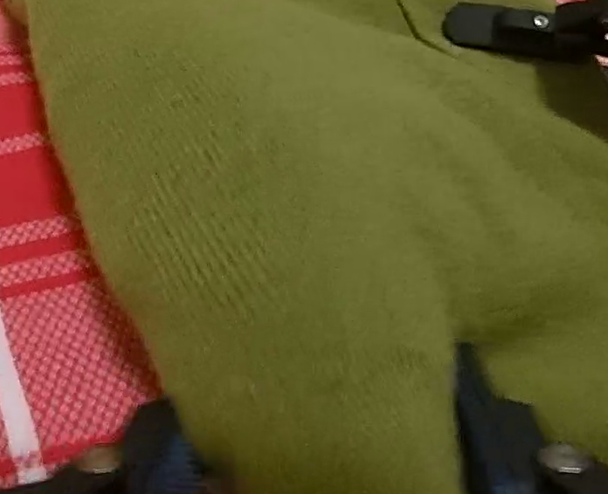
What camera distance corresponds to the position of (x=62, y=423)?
115 millimetres

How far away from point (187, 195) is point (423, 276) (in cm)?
5.1

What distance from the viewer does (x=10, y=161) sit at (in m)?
0.155

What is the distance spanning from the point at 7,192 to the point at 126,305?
70mm

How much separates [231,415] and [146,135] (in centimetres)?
6.4

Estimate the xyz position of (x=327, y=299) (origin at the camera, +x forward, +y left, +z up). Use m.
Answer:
(0.097, -0.004, -0.010)

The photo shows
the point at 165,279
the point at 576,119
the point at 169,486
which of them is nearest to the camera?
the point at 169,486

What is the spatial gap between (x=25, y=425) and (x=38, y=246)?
5.3cm

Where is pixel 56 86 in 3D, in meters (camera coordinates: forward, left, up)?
(0.134, 0.070, 0.044)

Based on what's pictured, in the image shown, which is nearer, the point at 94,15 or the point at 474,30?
the point at 94,15

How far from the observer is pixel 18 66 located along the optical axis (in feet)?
0.597

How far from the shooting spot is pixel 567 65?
0.555ft

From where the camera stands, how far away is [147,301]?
0.106m

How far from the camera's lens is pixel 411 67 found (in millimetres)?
151

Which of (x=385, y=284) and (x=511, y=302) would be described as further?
(x=511, y=302)

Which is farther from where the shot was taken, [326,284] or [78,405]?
[78,405]

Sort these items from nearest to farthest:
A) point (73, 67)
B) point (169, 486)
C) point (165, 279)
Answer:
point (169, 486), point (165, 279), point (73, 67)

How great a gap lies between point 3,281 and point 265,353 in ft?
0.278

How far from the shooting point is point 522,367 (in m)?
0.124

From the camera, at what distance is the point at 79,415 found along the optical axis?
118 mm

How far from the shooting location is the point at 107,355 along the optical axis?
0.129m

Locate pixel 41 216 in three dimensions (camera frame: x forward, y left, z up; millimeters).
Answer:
(147, 79, 9)

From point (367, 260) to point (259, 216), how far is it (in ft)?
0.073
